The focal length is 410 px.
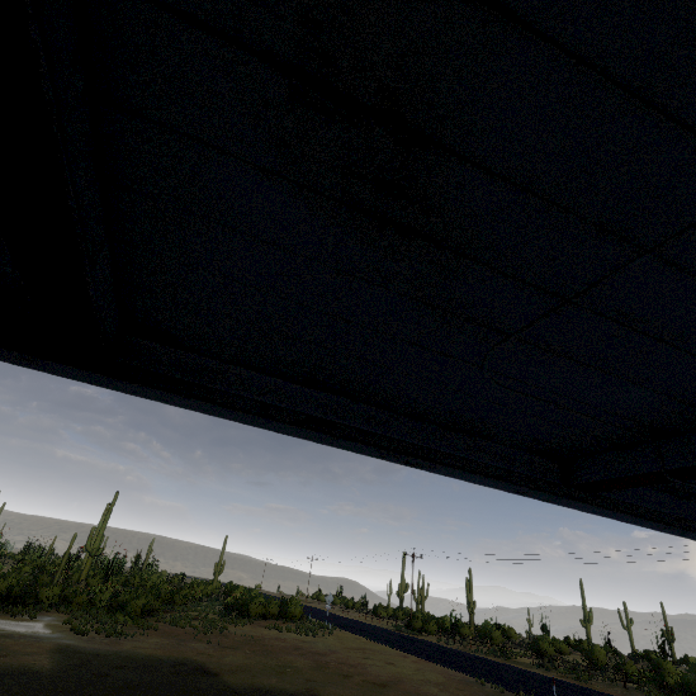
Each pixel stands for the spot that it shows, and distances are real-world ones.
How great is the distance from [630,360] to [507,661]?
4151cm

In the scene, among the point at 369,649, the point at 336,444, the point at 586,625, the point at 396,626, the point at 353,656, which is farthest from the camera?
the point at 586,625

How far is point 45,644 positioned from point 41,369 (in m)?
20.4

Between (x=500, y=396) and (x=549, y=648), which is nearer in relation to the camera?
(x=500, y=396)

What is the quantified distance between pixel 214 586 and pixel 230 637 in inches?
1514

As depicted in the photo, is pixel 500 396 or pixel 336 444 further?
pixel 336 444

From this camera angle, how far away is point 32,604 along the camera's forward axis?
25800 millimetres

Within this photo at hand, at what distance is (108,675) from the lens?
44.3 feet

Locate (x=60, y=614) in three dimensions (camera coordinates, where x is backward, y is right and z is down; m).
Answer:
(-25.82, -17.92, 16.52)

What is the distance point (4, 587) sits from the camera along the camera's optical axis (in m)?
23.0

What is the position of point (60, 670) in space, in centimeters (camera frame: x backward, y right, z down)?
(-1309, -903, 1007)

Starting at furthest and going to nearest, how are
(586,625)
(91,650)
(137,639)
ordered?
(586,625)
(137,639)
(91,650)

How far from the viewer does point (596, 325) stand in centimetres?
177

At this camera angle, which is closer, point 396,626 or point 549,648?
point 549,648

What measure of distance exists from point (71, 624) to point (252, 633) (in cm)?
1134

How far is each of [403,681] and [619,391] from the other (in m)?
22.6

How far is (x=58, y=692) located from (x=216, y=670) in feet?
22.8

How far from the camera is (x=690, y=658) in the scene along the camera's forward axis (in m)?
59.9

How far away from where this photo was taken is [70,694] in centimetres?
1115

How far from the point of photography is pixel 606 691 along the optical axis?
25.3 metres

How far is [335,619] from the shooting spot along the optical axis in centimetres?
4933

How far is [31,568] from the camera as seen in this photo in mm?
49473

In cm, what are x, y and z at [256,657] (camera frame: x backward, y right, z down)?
(-2028, -442, 1489)
